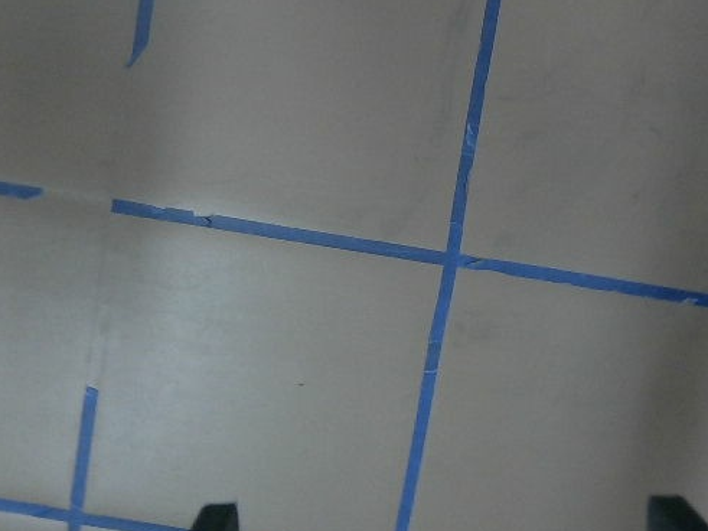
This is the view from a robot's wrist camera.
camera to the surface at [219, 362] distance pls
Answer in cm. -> 50.4
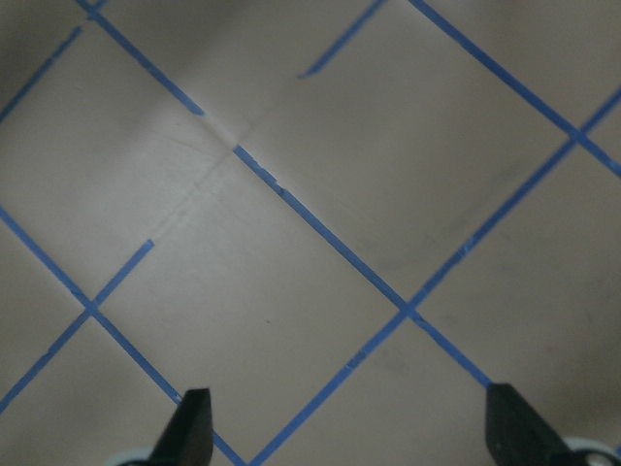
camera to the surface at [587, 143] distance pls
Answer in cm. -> 44.1
